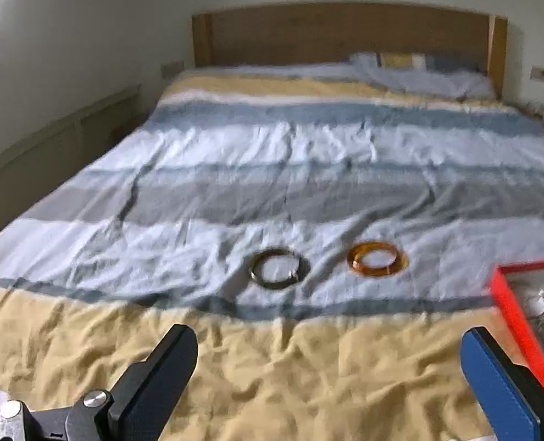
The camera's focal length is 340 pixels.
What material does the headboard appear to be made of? The headboard appears to be made of wood.
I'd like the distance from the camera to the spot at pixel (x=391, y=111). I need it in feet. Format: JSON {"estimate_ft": 3.8}
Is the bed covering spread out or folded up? Spread out
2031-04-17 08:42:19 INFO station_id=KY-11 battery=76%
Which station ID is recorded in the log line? KY-11
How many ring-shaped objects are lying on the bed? There are two ring-shaped objects on the bed.
